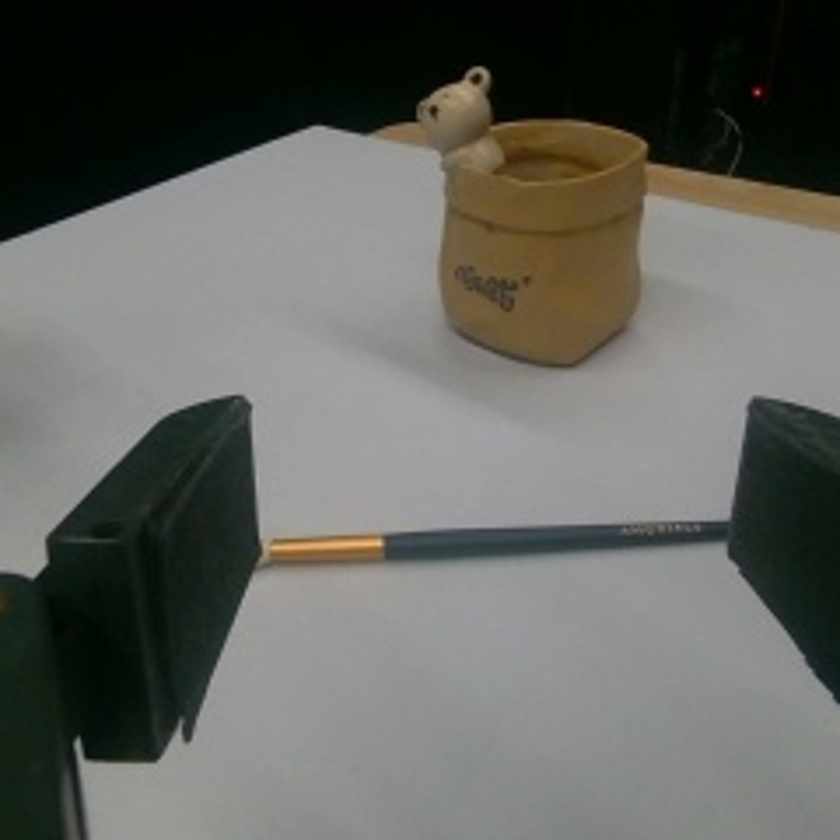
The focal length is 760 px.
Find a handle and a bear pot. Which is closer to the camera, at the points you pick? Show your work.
Handle: at (547, 533), depth ≈ 22.8 cm
Bear pot: at (544, 239), depth ≈ 27.4 cm
Comparison: 22.8 < 27.4
Answer: handle
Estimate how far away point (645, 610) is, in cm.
20.8
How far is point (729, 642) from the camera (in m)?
0.197
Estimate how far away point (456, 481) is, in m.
0.258
